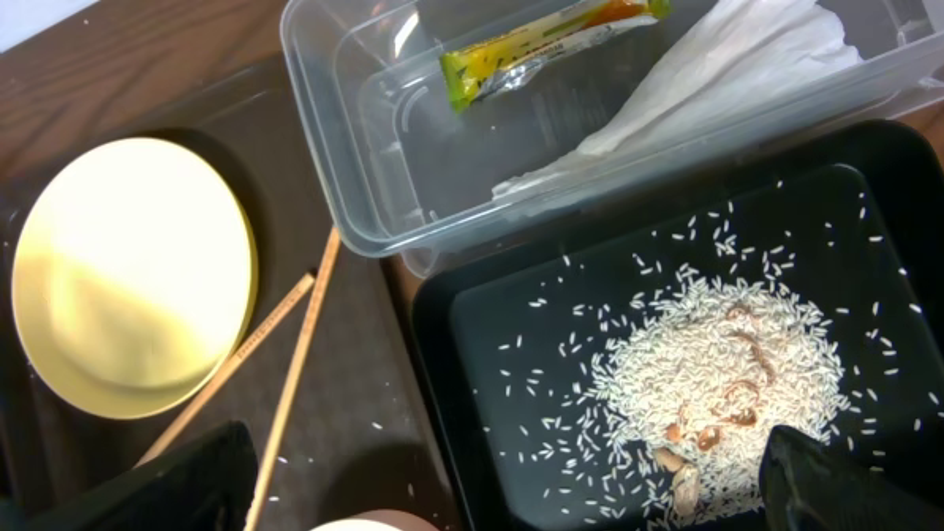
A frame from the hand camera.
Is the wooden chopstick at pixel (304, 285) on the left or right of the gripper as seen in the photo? Left
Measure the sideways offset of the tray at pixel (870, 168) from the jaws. Right: 19.8 centimetres
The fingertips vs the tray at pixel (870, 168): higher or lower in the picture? Lower
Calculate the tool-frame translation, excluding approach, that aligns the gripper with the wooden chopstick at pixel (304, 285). Left: 13.0 centimetres / down: 6.9 centimetres
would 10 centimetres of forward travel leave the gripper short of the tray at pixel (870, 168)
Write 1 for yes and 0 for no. 1
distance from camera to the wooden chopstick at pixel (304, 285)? Approximately 33.4 centimetres
